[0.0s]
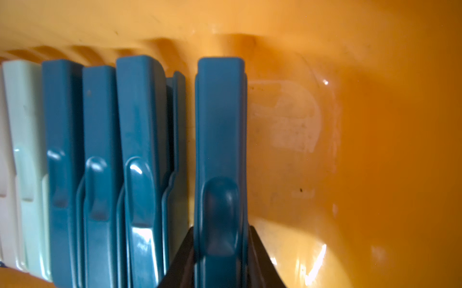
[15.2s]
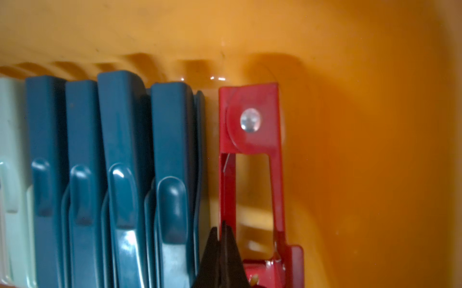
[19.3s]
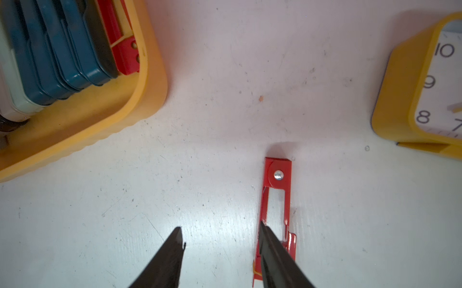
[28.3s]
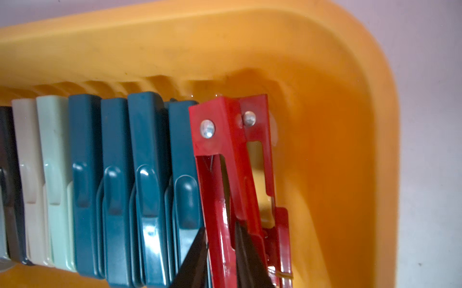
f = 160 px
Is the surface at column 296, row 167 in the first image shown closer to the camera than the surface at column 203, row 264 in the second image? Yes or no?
no
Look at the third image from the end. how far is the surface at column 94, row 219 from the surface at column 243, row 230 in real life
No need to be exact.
approximately 4 inches
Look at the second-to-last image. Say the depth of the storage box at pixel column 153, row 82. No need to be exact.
approximately 6 inches
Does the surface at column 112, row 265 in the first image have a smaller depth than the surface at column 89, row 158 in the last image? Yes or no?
yes
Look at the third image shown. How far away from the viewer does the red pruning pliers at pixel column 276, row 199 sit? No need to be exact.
approximately 8 inches
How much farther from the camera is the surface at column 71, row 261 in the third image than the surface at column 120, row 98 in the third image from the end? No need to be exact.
6 inches
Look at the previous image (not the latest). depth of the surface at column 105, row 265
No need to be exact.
approximately 10 inches
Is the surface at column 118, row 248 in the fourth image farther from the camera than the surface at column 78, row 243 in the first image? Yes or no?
yes
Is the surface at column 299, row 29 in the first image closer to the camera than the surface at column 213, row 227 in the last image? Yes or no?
yes
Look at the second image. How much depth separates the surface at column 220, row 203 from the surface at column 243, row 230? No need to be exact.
approximately 1 inch
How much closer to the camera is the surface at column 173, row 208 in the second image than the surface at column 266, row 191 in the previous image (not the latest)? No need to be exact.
4 inches
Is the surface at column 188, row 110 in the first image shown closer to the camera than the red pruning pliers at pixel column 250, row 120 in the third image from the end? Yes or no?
no
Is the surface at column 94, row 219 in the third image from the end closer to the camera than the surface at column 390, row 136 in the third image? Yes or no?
yes
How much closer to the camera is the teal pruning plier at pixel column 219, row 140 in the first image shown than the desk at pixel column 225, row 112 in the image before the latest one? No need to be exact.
5 inches
